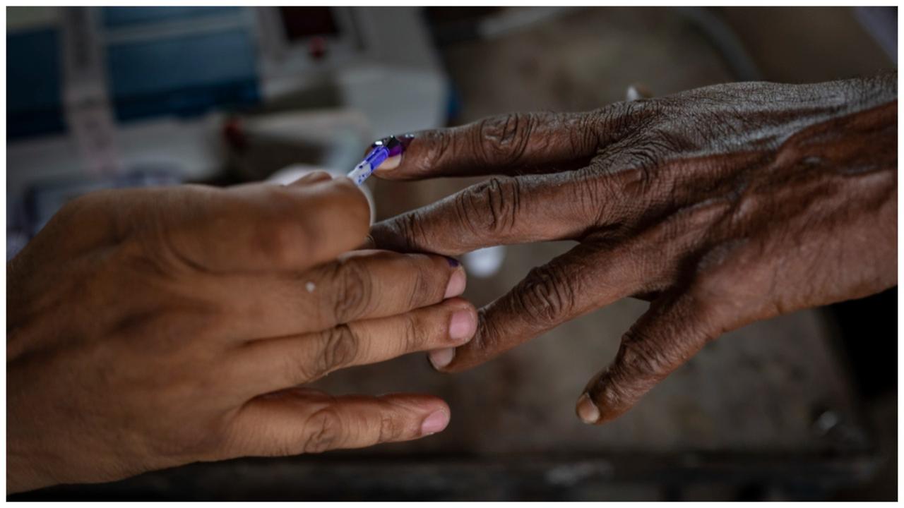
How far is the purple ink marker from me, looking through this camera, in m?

Roughly 0.339 metres.

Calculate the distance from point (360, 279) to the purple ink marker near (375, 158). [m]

Roughly 0.056 metres.

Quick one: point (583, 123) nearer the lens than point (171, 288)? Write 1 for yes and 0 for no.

0

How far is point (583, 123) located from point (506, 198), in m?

Roughly 0.047 metres.

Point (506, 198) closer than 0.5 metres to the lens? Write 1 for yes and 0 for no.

1

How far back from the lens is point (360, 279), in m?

Roughly 0.303 metres.

